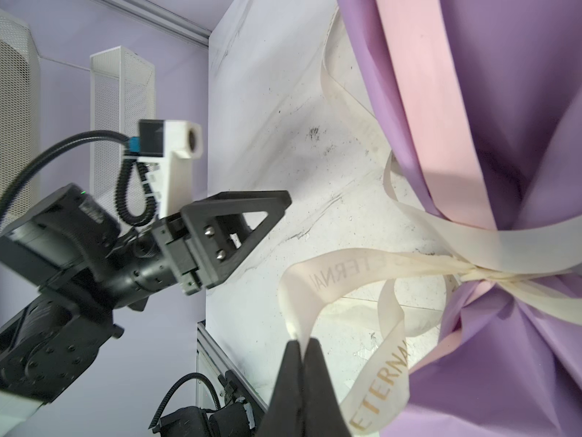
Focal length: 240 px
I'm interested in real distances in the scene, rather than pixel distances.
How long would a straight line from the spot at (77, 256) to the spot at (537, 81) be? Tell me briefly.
Close to 309 mm.

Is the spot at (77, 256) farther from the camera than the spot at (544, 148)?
yep

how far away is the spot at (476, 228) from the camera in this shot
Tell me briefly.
114 mm from the camera.

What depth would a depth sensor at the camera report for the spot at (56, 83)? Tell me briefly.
About 488 mm.

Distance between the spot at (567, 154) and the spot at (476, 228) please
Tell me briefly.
About 41 mm.

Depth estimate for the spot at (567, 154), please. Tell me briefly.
About 89 mm.

